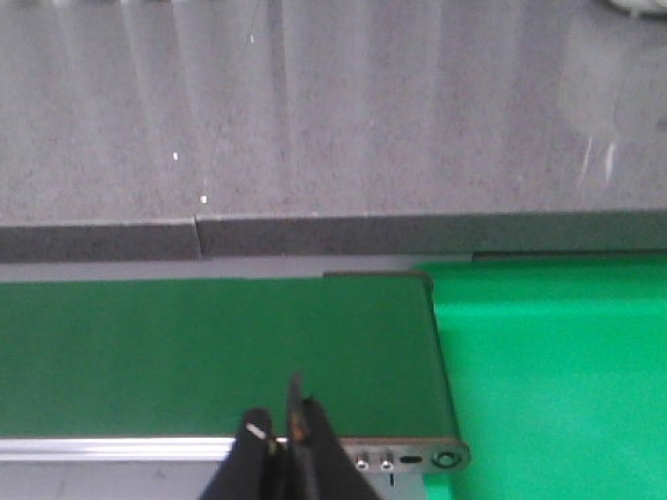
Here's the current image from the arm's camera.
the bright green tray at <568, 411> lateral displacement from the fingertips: right by 20.4 cm
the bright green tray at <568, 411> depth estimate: 46.3 cm
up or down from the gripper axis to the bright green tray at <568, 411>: down
